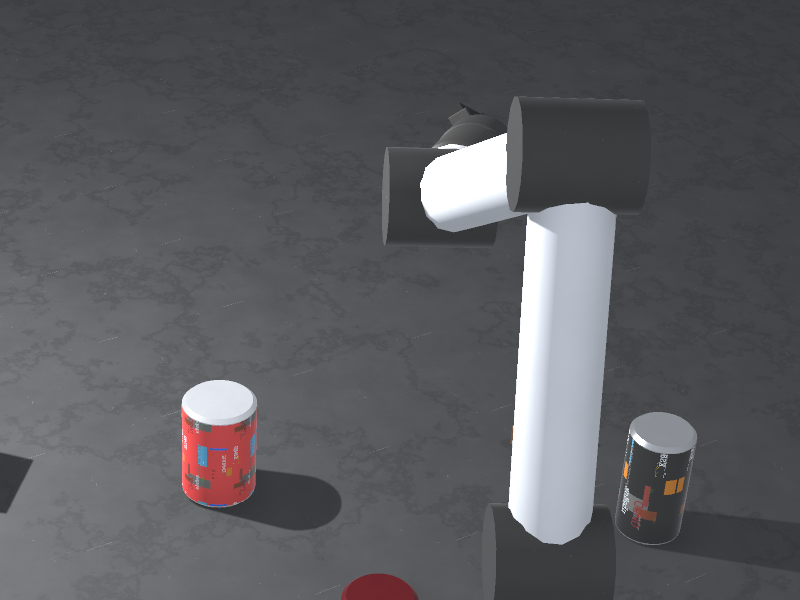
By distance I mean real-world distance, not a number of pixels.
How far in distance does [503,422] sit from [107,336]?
0.464m

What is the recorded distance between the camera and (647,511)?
1751mm

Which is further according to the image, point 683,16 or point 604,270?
point 683,16

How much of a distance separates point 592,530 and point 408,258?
0.818 m

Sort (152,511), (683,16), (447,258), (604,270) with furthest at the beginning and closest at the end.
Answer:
1. (683,16)
2. (447,258)
3. (152,511)
4. (604,270)

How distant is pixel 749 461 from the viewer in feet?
6.251

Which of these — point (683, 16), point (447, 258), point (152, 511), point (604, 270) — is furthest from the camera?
point (683, 16)

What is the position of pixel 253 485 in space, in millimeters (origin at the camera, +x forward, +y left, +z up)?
(1800, 148, -187)

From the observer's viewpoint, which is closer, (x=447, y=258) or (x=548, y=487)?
(x=548, y=487)

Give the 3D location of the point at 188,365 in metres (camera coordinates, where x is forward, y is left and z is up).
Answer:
(1.992, 0.236, -0.073)

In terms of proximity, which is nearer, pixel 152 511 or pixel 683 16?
pixel 152 511

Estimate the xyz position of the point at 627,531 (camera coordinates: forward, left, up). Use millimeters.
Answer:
(1776, -227, -231)

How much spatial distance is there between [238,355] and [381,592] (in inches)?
22.05

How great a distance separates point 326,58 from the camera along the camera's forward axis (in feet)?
8.850

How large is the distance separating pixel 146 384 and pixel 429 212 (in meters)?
0.523

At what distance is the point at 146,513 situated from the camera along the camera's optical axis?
1771mm

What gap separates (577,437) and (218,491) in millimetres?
484

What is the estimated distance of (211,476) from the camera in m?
1.759

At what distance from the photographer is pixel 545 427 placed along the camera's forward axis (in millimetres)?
1413

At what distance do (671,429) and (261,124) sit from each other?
3.164 feet

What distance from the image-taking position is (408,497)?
5.965ft

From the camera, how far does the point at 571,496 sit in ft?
4.691

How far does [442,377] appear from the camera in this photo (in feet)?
6.571
